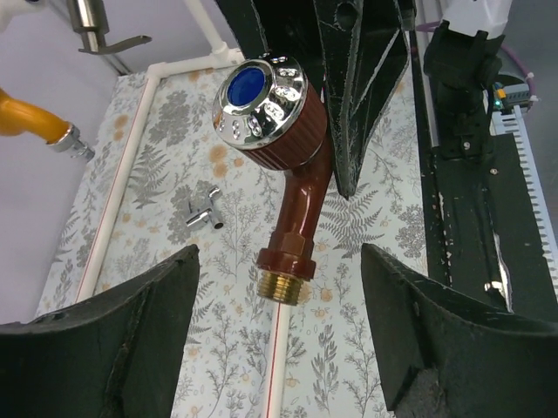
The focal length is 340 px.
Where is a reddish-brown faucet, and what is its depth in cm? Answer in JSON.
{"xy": [268, 109], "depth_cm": 11.2}
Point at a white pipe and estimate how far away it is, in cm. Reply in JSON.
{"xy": [282, 313], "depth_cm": 47.7}
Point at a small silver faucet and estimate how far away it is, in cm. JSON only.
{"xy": [198, 218], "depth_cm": 58.8}
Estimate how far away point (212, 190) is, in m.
0.612
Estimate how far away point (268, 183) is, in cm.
59.5
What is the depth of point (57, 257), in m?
0.685
